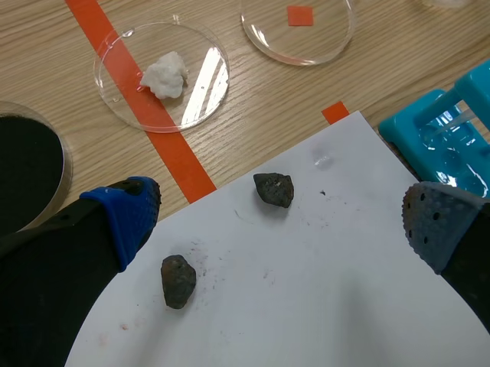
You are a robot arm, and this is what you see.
**Question:** the dark mineral at column 178, row 273, width
Reply in plain English.
**Answer:** About 0.02 metres, judging by the image.

**Question:** How long is the dark mineral at column 178, row 273 at its longest point? Reply in plain English.
**Answer:** I'd say 0.03 metres.

**Question:** Which is closer to where the photo was taken from, the small orange tape square at column 300, row 15 or the dark mineral at column 178, row 273? Reply in plain English.
**Answer:** It looks like the dark mineral is nearer.

**Question:** Could you work out the distance between the dark mineral at column 178, row 273 and the small orange tape square at column 300, row 15? Reply in plain English.
**Answer:** I get 0.22 metres.

